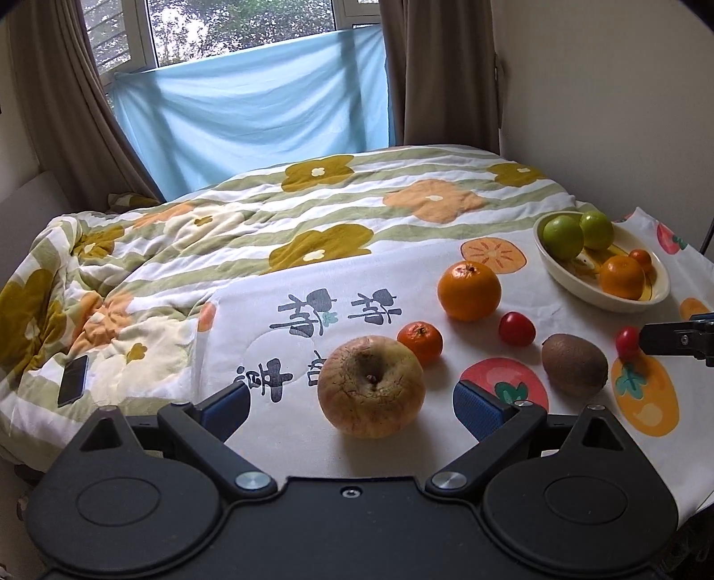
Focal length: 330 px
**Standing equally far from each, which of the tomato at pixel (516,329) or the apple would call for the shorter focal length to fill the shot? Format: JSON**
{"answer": "the apple"}

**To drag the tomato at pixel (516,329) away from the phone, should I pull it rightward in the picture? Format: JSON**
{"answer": "yes"}

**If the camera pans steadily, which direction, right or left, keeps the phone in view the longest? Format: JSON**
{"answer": "left"}

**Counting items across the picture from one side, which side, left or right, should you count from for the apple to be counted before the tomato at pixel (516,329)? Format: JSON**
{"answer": "left"}

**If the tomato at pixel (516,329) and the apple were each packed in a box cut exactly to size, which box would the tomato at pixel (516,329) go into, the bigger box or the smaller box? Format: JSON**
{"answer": "the smaller box"}

